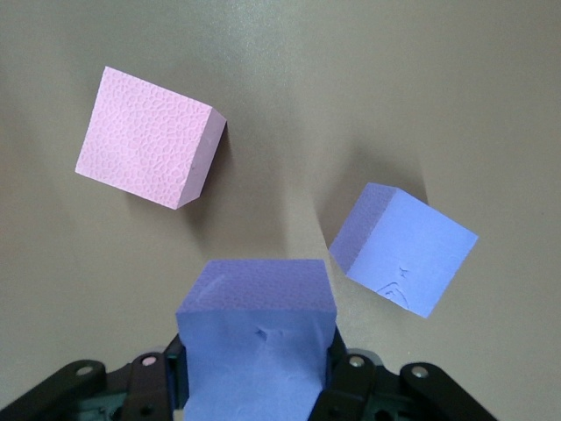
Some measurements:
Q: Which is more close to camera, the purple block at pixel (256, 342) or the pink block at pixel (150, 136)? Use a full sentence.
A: Depth-wise, of the purple block at pixel (256, 342) and the pink block at pixel (150, 136), the nearer is the purple block.
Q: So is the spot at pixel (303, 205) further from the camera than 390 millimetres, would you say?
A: No.
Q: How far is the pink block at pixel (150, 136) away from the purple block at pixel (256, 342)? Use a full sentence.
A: distance from the pink block at pixel (150, 136) to the purple block at pixel (256, 342) is roughly 124 millimetres
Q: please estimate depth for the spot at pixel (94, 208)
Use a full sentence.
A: The spot at pixel (94, 208) appears at a camera distance of 251 millimetres.
